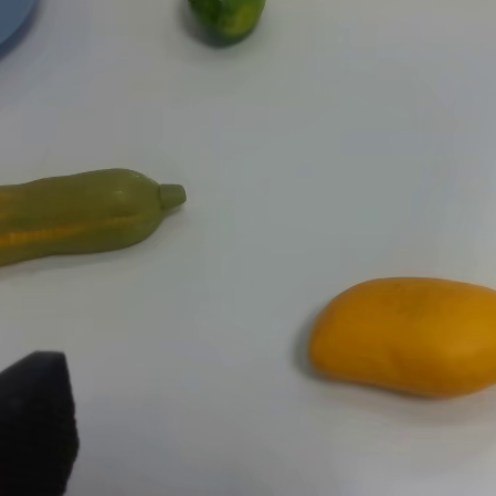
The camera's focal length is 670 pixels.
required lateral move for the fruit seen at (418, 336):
right
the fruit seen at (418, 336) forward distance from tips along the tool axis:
0.19 m
